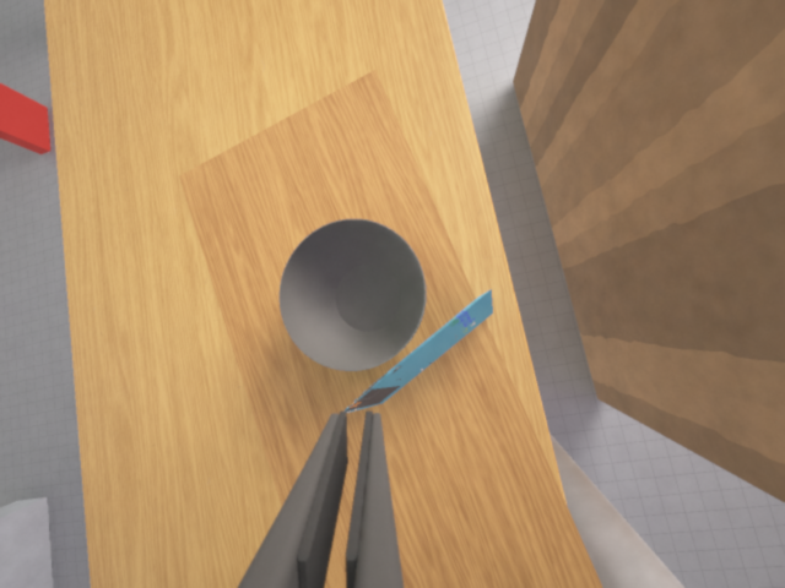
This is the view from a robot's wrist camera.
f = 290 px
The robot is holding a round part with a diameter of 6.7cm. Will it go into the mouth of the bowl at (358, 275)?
Yes.

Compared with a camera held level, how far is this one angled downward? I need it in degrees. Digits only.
79

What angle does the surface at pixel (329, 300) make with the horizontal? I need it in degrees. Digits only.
41

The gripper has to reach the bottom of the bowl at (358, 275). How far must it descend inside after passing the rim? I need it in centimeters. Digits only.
6.3

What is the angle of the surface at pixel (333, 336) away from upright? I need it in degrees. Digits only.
38

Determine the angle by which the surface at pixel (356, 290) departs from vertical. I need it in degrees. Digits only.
90

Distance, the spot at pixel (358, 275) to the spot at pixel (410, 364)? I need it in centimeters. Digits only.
12.7

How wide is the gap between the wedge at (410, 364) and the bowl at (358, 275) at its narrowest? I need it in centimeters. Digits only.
0.8

